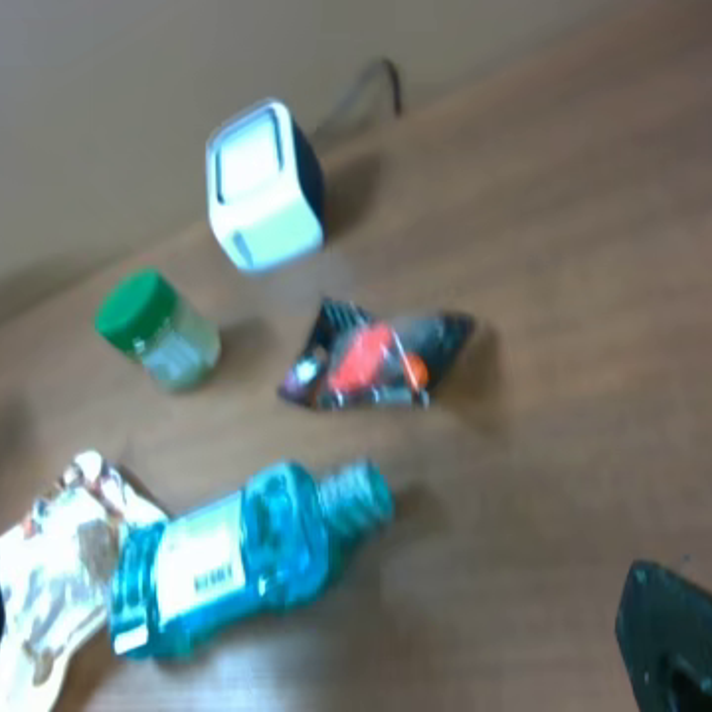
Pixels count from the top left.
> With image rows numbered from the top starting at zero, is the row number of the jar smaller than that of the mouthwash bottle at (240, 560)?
yes
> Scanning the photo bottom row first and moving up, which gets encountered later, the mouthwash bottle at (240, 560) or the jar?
the jar
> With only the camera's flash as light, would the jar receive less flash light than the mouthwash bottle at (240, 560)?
yes
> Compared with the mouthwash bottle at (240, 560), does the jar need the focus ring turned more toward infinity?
yes
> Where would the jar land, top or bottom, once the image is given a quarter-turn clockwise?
top
